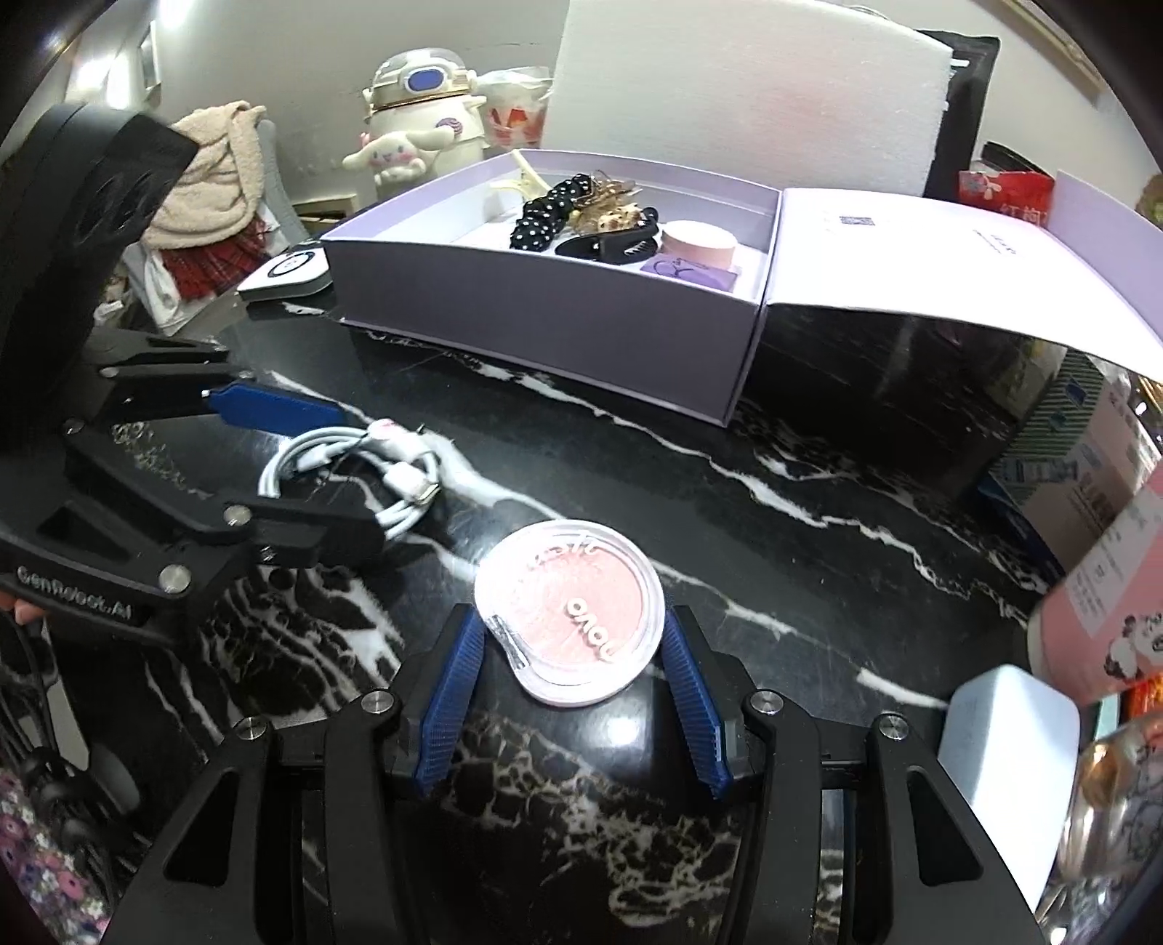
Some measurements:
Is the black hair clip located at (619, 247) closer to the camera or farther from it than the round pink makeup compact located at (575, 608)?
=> farther
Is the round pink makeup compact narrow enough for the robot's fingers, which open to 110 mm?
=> Yes
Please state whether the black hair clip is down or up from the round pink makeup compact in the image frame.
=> up
